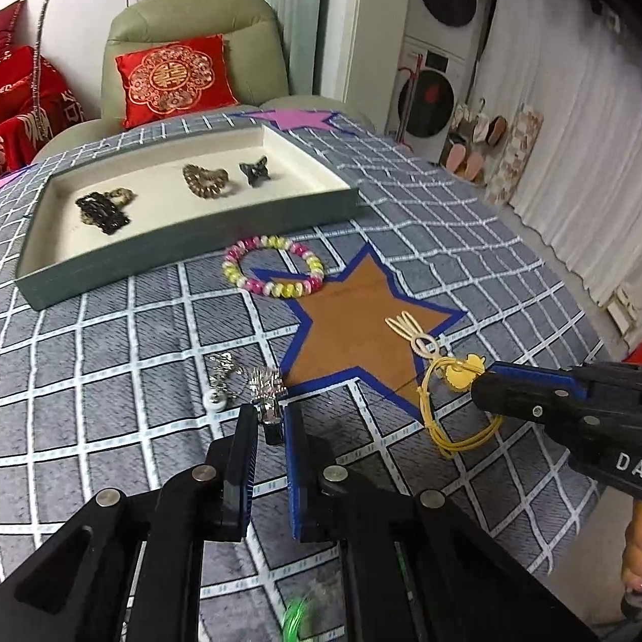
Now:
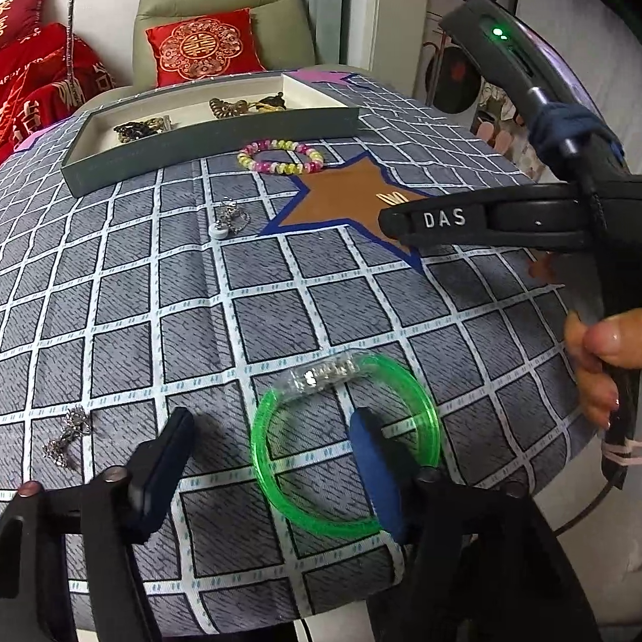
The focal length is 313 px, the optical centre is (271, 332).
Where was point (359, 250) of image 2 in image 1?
[372, 415]
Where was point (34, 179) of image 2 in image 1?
out of view
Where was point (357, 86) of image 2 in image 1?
[341, 131]
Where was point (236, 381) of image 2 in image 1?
[261, 586]
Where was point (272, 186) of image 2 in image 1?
[268, 318]
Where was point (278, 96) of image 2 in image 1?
[262, 163]
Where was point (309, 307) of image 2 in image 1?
hidden
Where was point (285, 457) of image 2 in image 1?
[311, 637]
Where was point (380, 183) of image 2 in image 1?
[388, 299]
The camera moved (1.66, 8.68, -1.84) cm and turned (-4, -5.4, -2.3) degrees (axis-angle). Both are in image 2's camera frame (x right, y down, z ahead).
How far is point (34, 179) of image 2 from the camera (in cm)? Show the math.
Match in image 1: out of view, so can't triangulate
Estimated depth ≈ 27.1 cm
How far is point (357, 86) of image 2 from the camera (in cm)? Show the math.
Match in image 1: (341, 131)
Lens distortion: too large to triangulate
Estimated depth ≈ 44.1 cm
